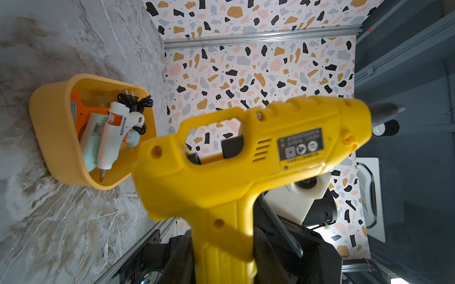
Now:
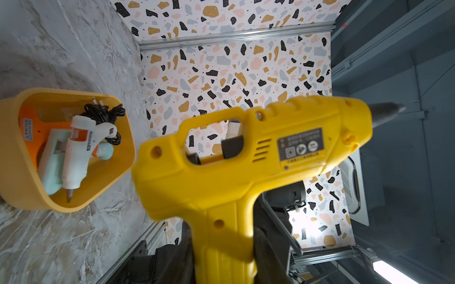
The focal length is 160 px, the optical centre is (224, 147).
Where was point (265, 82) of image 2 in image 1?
[284, 84]
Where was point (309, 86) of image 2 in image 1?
[330, 90]
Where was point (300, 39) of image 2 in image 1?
[323, 42]
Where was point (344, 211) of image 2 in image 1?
[360, 222]
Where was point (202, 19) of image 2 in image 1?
[226, 19]
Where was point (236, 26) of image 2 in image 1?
[259, 27]
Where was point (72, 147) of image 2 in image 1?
[109, 130]
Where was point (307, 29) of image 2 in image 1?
[331, 32]
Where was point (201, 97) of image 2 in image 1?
[219, 96]
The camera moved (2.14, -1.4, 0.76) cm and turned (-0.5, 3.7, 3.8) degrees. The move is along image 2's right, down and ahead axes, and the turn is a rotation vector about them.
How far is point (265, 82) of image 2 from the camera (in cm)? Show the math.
In image 1: (284, 84)
Lens distortion: small
Corrected for the turn = (284, 84) rotated by (0.5, -3.7, -3.8) degrees = (268, 80)
Shift in x = 268 - 265 = 3 px, too small to triangulate
Depth ≈ 80.4 cm
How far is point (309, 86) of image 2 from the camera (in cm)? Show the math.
In image 1: (330, 90)
Lens distortion: small
Corrected for the turn = (330, 90) rotated by (0.5, -3.7, -3.8) degrees = (312, 84)
Shift in x = 312 - 309 = 3 px, too small to triangulate
Depth ≈ 82.8 cm
